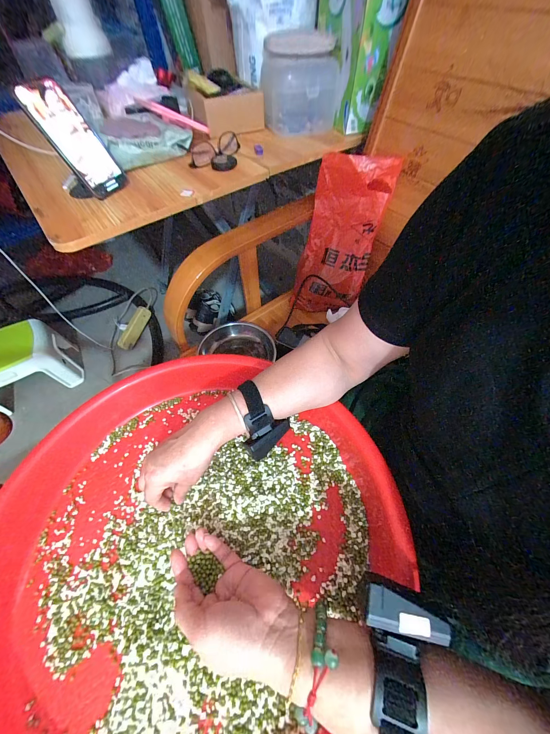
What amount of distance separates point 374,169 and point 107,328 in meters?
1.241

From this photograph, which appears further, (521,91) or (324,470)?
(521,91)

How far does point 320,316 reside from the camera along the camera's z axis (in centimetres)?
75.2

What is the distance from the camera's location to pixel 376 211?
1.986 feet

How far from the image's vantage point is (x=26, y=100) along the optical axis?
0.420m

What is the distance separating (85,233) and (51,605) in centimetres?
53.2

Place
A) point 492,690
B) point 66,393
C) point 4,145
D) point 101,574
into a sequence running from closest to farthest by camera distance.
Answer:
1. point 492,690
2. point 101,574
3. point 4,145
4. point 66,393

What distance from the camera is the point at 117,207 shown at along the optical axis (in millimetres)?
489

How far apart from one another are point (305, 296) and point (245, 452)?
474 mm

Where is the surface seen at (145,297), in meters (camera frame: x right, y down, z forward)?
(-0.617, -0.333, 1.294)

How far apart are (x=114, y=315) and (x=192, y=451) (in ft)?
3.871

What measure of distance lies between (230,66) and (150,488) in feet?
4.221

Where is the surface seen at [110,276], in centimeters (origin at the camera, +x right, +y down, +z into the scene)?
(-84.7, -46.8, 139.6)

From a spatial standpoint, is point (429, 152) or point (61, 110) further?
point (429, 152)

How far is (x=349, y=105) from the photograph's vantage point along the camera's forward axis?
60.0cm

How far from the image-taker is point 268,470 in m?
0.397

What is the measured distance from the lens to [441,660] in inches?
8.31

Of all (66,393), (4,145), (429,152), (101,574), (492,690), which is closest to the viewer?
(492,690)

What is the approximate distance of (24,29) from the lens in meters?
1.241

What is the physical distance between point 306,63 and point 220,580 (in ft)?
3.107

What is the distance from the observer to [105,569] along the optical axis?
14.00 inches

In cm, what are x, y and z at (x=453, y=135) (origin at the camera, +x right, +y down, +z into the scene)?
(33.8, -43.8, 51.3)

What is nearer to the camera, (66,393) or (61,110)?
(61,110)
